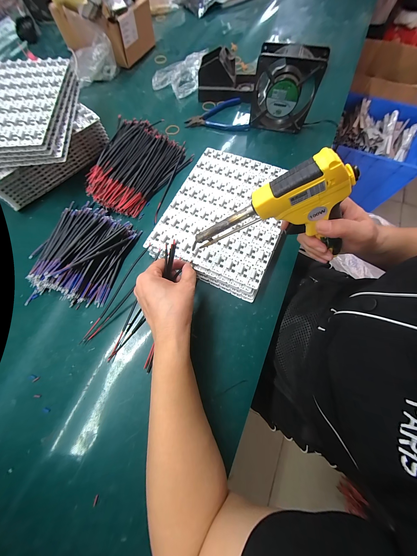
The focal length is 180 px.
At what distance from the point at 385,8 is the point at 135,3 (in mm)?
1942

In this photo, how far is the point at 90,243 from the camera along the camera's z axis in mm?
305

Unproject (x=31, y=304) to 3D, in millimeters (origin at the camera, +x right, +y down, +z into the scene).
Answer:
(-300, 44, 304)

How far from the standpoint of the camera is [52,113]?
0.314 m

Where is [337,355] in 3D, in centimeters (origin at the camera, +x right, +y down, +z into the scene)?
(13.5, 8.1, 18.7)

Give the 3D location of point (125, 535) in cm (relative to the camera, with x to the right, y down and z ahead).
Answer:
(-9.5, 29.5, 20.5)

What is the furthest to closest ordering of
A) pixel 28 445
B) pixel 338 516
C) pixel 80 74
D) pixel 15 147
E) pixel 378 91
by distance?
pixel 378 91, pixel 80 74, pixel 15 147, pixel 28 445, pixel 338 516

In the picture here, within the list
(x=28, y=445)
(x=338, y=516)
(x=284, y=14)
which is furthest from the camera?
(x=284, y=14)

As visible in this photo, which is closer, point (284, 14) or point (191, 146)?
point (191, 146)

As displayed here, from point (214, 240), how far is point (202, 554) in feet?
0.965

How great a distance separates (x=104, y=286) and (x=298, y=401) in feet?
1.251

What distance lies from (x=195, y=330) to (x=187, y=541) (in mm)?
189

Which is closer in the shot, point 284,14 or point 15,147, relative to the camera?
point 15,147

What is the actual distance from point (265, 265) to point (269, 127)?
1.212ft

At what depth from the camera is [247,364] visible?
26.4 cm

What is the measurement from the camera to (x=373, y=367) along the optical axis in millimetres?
153

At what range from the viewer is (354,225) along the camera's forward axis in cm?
19.5

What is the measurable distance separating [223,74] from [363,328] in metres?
0.597

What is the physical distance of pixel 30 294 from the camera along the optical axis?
1.017 feet

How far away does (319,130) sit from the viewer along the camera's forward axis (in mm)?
416

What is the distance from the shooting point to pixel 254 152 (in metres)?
0.408

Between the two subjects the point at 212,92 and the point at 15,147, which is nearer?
the point at 15,147

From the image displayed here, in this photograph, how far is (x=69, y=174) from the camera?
0.395 metres
